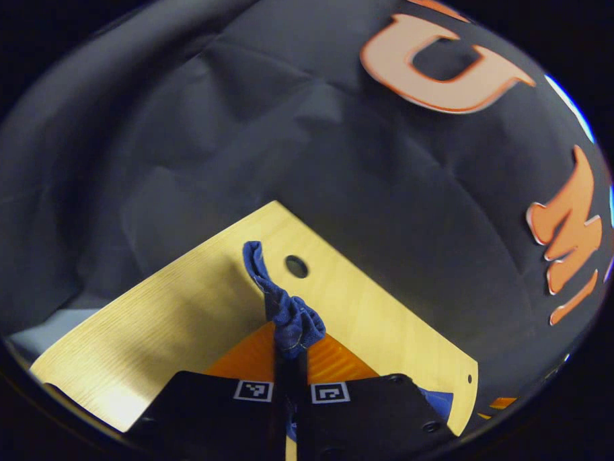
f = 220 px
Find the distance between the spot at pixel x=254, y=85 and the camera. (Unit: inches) 13
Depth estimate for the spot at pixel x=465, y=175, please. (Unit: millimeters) 318
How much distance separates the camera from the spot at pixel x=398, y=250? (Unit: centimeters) 45
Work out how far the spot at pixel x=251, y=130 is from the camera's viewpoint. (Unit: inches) 16
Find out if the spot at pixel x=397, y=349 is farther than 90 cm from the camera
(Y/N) N.
